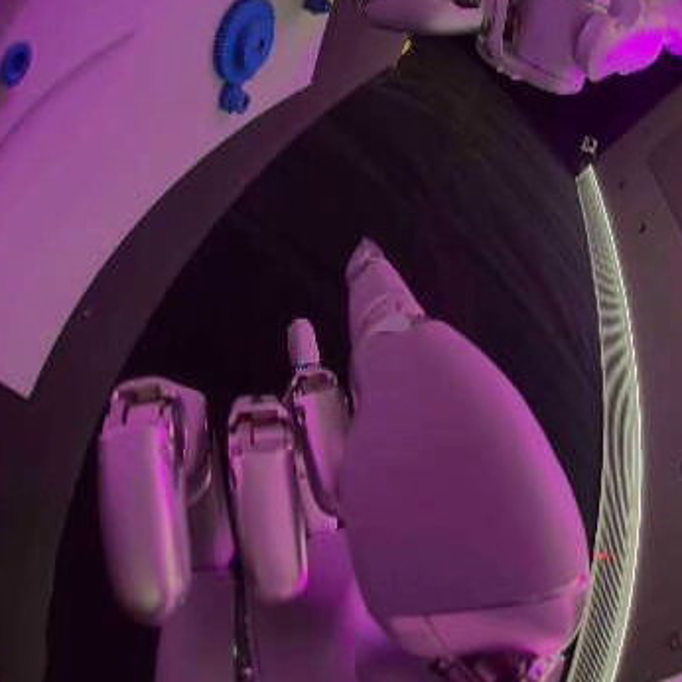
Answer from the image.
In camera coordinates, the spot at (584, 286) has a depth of 1.165m.
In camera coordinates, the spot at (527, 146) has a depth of 1.531m.
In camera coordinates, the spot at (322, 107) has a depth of 0.393m.
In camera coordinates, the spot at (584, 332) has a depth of 1.009m.
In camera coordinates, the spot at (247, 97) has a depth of 0.189m.
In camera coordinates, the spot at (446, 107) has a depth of 1.236m.
